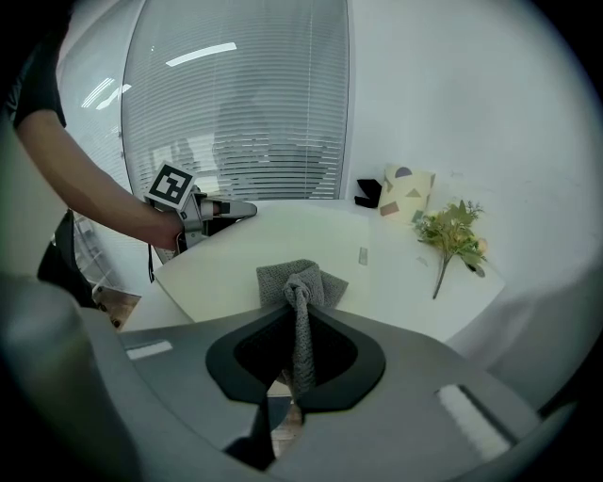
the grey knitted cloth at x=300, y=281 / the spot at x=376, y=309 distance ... 13.1 cm.
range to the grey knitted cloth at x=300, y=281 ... 11.3 cm.
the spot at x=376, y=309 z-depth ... 16.8 cm.
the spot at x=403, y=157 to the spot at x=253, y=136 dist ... 66.4 cm.
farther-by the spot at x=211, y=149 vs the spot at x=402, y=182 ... 10.7 cm.
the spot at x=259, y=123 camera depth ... 46.1 cm.
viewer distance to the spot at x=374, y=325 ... 6.9 cm.
